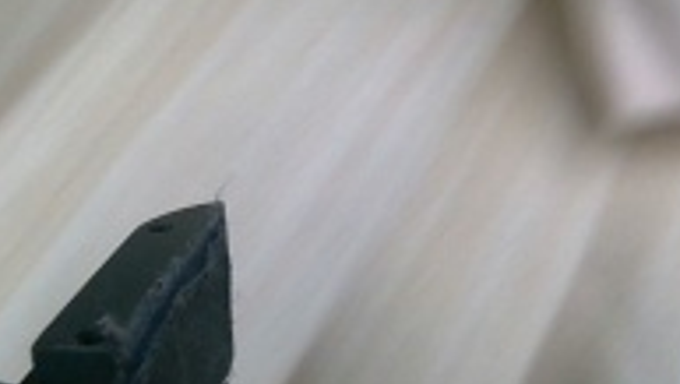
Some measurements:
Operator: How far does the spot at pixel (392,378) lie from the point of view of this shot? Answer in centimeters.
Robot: About 12.2 centimeters.
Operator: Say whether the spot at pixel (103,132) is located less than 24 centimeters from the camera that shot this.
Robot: Yep.
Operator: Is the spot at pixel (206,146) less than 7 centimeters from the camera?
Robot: Nope.
